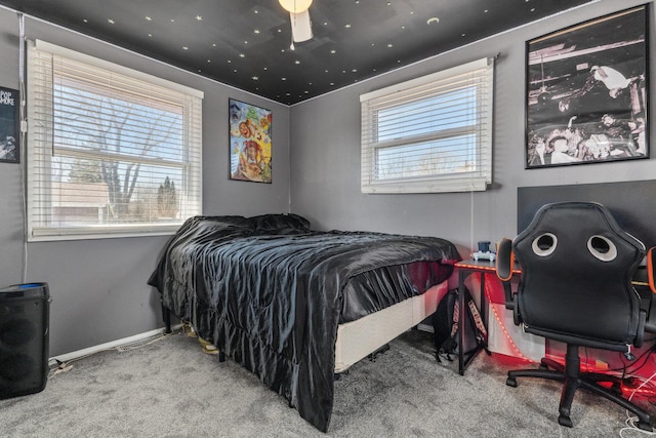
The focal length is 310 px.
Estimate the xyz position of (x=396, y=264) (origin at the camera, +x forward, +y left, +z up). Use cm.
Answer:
(181, -40, -27)

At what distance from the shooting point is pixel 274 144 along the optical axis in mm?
3826

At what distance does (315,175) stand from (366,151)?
77cm

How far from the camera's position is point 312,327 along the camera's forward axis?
1459 mm

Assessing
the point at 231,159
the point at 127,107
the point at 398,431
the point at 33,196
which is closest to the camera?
the point at 398,431

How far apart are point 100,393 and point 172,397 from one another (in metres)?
0.46

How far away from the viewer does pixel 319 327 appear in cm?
143

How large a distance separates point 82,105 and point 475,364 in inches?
139

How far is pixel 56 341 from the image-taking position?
2260mm

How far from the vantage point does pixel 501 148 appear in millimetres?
2428

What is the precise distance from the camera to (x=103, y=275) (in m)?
2.47

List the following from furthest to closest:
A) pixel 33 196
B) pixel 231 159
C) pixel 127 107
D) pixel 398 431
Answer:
pixel 231 159
pixel 127 107
pixel 33 196
pixel 398 431

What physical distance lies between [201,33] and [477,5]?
6.55 ft

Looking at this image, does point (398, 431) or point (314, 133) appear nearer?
point (398, 431)

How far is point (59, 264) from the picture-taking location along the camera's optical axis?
7.47 ft

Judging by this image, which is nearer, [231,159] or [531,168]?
[531,168]

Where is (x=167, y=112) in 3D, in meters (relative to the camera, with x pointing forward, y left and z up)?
(2.87, 1.50, 1.00)

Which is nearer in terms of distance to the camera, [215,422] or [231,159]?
[215,422]

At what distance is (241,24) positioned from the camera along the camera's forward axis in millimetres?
2232

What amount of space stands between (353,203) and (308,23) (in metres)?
1.89

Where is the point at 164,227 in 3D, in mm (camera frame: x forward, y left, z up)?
(2820, 1505, -75)

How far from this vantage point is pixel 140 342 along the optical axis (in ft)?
8.54

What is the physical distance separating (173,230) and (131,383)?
4.40 feet
